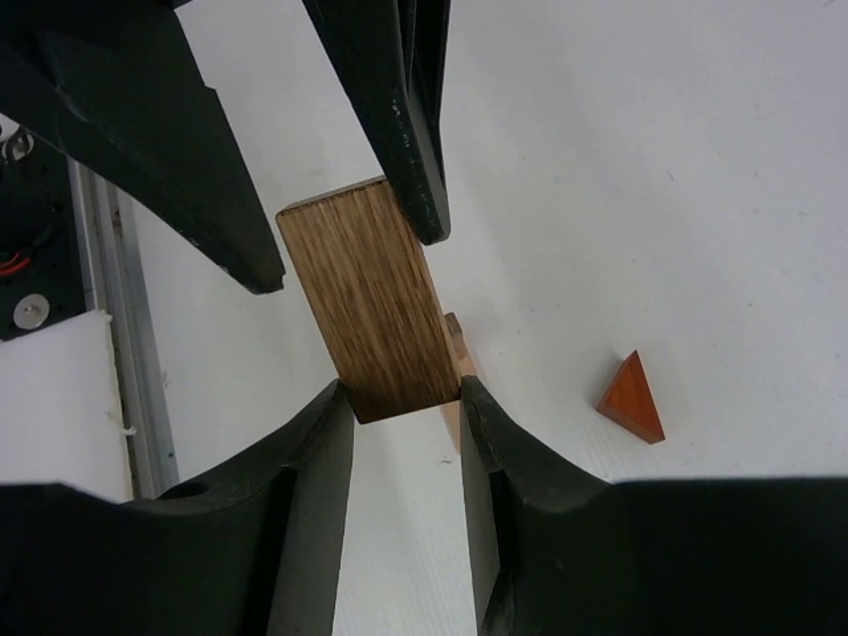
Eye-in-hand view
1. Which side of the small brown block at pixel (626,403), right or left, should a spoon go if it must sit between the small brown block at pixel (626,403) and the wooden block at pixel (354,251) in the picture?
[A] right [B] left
B
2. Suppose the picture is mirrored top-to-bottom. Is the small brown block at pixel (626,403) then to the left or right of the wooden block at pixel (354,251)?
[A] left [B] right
B
